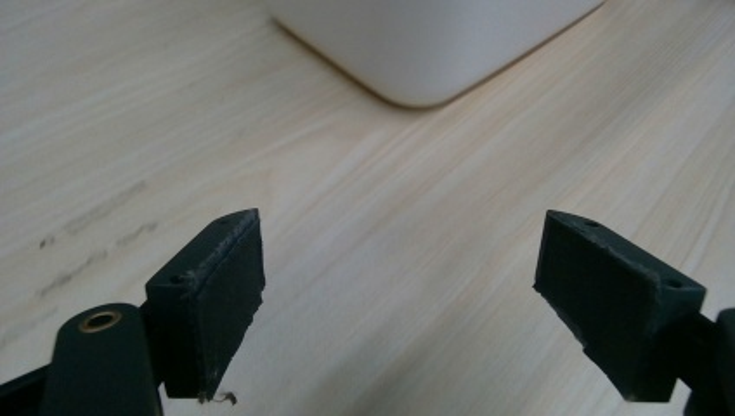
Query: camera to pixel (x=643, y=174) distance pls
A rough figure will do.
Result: 0.19 m
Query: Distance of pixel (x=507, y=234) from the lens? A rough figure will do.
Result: 0.17 m
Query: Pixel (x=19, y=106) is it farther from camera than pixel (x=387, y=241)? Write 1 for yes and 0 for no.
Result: 1
